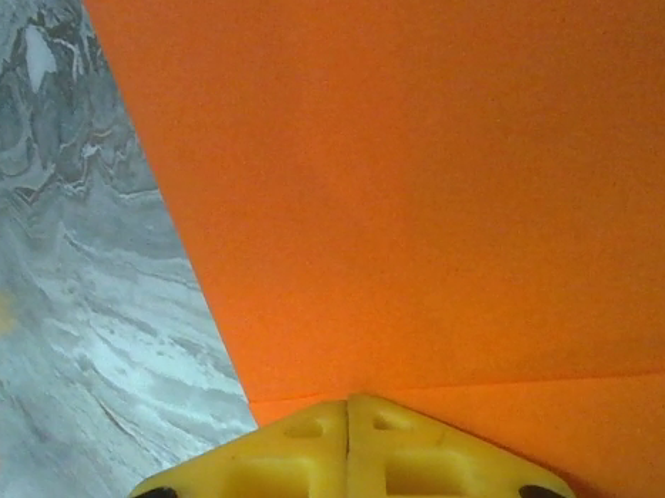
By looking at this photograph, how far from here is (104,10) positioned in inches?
4.90

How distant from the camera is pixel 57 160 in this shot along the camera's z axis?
166 millimetres

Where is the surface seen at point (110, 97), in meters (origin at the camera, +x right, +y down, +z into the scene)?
(-0.054, -0.037, 0.134)

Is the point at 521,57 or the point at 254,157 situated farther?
the point at 254,157

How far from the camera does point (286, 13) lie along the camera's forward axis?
0.274ft

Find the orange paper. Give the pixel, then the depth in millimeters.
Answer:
(426, 131), 72 millimeters

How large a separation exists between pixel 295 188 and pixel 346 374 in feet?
0.107

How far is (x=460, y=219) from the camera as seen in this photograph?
0.072m

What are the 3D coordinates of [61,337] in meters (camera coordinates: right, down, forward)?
(-0.096, 0.031, 0.199)

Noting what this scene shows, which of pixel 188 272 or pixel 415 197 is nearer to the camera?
pixel 415 197

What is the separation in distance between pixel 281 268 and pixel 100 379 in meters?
0.111

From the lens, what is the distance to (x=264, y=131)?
0.310ft

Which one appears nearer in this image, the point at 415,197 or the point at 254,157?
the point at 415,197

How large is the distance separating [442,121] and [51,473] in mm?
252

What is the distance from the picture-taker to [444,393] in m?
0.082

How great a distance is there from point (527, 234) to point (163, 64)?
3.23 inches

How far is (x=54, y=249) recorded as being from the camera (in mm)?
185

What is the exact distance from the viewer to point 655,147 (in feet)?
0.178
